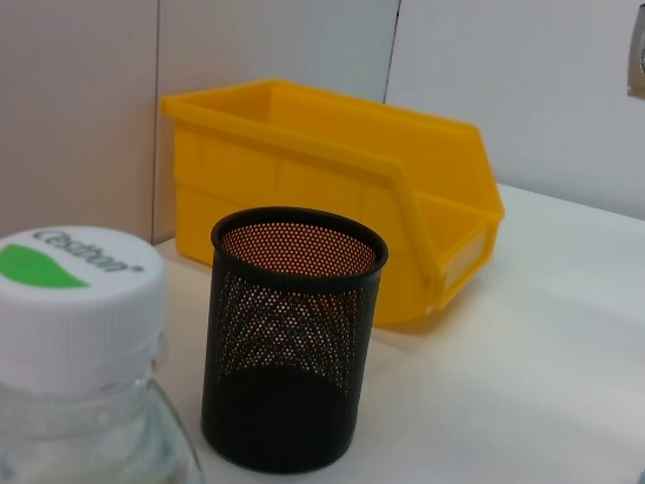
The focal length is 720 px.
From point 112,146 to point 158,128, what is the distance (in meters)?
0.046

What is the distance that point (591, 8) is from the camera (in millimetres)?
737

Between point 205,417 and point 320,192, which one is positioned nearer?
point 205,417

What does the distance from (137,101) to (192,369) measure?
0.642 ft

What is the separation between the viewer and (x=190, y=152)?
1.612 ft

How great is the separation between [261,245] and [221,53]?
245 mm

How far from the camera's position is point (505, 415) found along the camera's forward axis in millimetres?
399

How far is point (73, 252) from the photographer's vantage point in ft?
0.409

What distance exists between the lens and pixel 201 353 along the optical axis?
16.45 inches

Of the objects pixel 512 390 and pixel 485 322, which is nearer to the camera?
pixel 512 390

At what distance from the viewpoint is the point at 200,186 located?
49.8cm

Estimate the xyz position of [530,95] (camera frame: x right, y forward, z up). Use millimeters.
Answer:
(229, 788, 161)

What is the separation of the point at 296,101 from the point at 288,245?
0.245m

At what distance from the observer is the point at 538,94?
2.573ft

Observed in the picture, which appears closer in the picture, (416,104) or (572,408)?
(572,408)

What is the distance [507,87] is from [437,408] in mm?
499

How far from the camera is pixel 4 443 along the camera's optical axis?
0.128 m

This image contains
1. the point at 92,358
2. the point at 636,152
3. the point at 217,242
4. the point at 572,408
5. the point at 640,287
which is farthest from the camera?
the point at 636,152

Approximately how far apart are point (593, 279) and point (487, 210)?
4.93 inches

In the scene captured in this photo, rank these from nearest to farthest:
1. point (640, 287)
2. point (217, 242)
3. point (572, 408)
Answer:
1. point (217, 242)
2. point (572, 408)
3. point (640, 287)

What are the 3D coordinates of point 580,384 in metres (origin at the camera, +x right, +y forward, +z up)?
(0.157, 0.439, -0.087)

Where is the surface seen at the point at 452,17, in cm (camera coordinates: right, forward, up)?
(14.5, 79.8, 25.2)

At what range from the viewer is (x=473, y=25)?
0.792m
